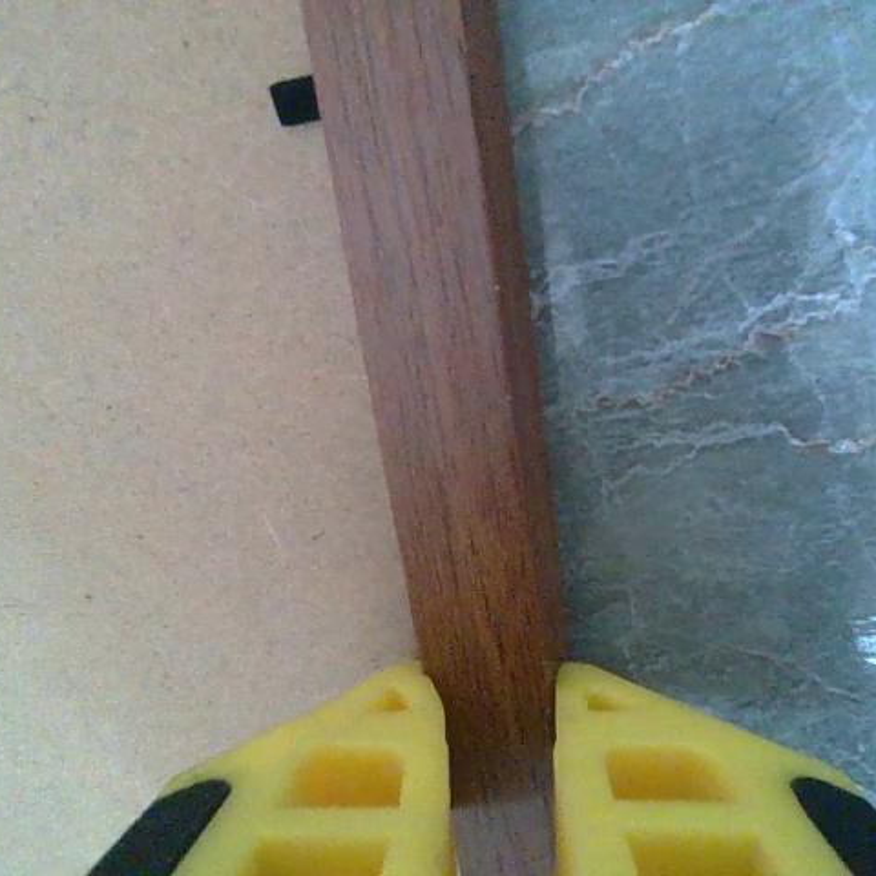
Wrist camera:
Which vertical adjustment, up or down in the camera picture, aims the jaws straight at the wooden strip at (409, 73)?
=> up
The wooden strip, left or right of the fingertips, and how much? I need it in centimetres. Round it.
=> 1 cm left
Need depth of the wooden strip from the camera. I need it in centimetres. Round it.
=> ~7 cm
